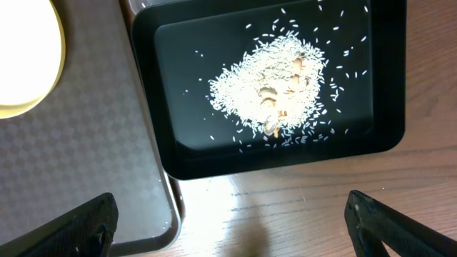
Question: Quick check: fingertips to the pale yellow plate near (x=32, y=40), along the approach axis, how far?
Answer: 215 mm

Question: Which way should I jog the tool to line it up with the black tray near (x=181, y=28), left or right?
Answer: left

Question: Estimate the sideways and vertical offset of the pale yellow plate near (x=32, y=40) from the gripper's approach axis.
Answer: 230 mm left / 52 mm up

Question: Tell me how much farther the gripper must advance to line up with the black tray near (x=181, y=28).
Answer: 218 mm

